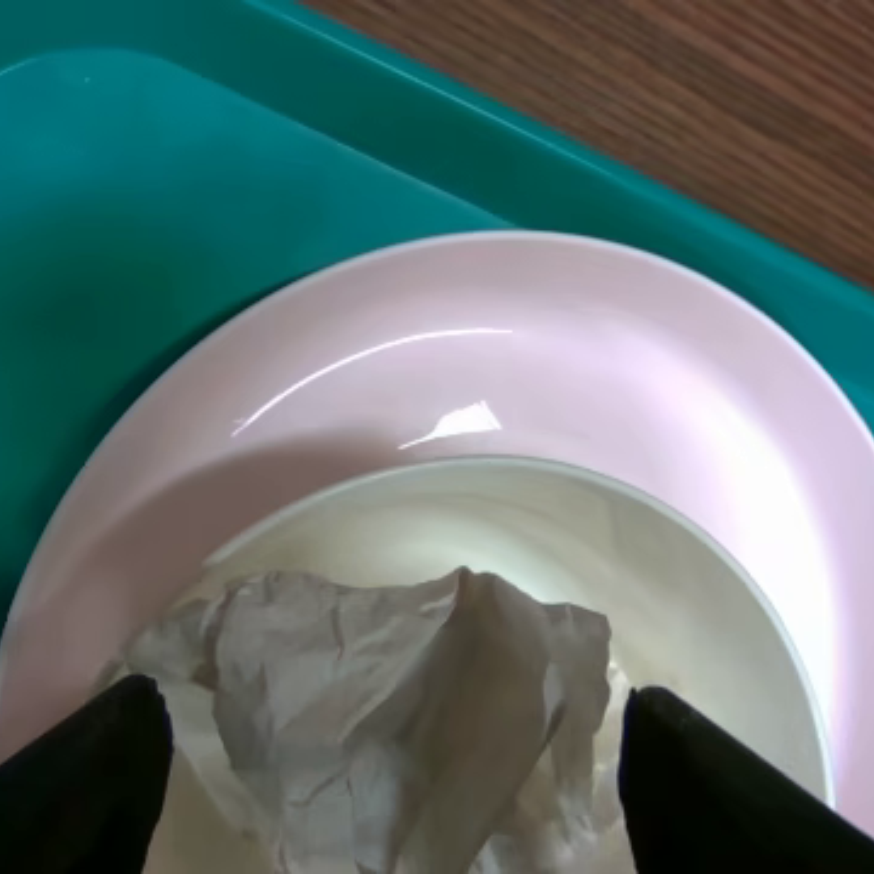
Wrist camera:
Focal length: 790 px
Distance of the white napkin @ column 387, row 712 from the lens in centimetres? Round it.
around 9 centimetres

For the round white bowl @ column 532, row 520, what's the left/right correction for the gripper in centimetres? Round it.
3 centimetres to the right

Tell me the gap between the fingertips and the large pale plate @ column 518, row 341. Report lengths in centimetres. Round it.
around 8 centimetres

Along the gripper's pointing direction, would the round white bowl @ column 532, row 520 lie beyond a 3 centimetres advance? Return a boolean.
true

